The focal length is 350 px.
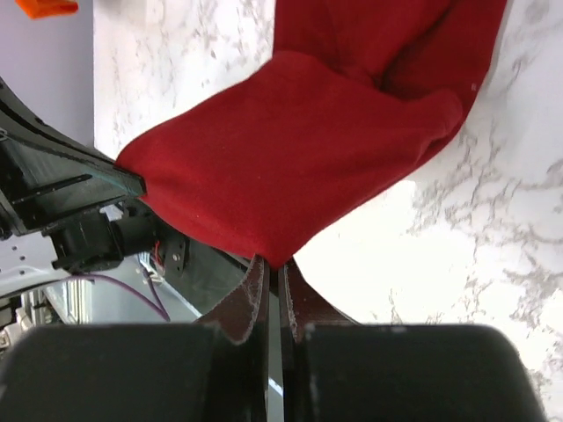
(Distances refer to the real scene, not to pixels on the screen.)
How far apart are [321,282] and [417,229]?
12.2 cm

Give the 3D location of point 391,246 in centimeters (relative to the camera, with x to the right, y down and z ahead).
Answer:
(10.1, 3.1, 30.8)

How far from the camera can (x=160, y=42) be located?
1.593 feet

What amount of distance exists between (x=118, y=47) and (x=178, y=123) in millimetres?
437

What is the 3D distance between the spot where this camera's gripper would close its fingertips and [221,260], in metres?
0.34

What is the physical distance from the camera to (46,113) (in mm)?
667

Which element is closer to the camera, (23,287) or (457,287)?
(457,287)

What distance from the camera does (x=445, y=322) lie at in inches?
11.31

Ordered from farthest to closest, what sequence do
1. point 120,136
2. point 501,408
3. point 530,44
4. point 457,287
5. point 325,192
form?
1. point 120,136
2. point 457,287
3. point 530,44
4. point 325,192
5. point 501,408

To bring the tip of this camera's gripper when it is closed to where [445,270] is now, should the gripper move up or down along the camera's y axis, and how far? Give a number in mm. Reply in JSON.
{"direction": "down", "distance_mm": 27}

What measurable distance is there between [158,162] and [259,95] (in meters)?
0.09

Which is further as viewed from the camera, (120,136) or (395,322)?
(120,136)

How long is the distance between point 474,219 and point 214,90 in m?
0.33

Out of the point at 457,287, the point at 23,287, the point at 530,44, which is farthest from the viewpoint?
the point at 23,287

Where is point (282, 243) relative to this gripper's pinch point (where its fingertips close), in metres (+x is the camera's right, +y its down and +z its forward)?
(0.003, -0.007, -0.002)

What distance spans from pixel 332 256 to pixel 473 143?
6.52 inches

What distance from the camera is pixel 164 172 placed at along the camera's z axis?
0.735 ft

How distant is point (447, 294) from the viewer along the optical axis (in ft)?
0.93

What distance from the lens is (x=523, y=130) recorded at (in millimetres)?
230

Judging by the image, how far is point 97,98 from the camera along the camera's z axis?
2.135 ft

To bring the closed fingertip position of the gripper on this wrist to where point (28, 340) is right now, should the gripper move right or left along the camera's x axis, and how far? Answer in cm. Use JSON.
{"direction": "left", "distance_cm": 2.3}

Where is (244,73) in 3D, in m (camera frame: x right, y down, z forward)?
(-0.039, -0.157, 0.389)

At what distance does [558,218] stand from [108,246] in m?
0.50

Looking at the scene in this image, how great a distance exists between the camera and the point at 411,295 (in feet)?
0.99

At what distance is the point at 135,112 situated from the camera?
563 mm

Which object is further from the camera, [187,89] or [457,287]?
[187,89]

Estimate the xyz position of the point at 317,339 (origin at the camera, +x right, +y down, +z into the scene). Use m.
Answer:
(0.004, 0.013, 0.034)
